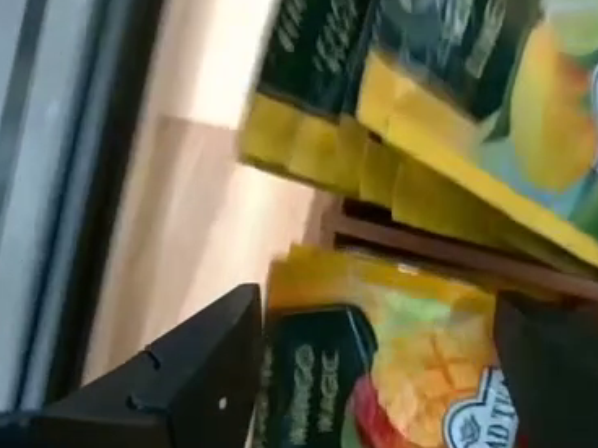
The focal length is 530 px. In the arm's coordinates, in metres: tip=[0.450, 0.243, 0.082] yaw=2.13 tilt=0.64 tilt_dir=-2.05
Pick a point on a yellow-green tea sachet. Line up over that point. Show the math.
Yellow-green tea sachet: pixel (372, 393)
Where the gripper would land: (386, 310)
Offset right in the picture ~ -0.002 m
Offset up in the picture ~ -0.016 m
Picture right, in the arm's axes = (cos(yaw), sin(yaw)) = (cos(2.13), sin(2.13)) = (-0.531, 0.848)
Picture up, in the arm's axes = (-sin(yaw), cos(yaw)) = (-0.848, -0.531)
Move = offset right * picture right + offset up * picture up = -0.002 * (-0.531, 0.848) + (-0.016) * (-0.848, -0.531) = (0.015, 0.007) m
Target = tip + move = (0.450, 0.243) + (0.015, 0.007) = (0.465, 0.250) m
Distance to move = sqrt(0.015**2 + 0.007**2) = 0.017 m
Lined up before moving (within 0.02 m)? 0.017 < 0.02, so yes
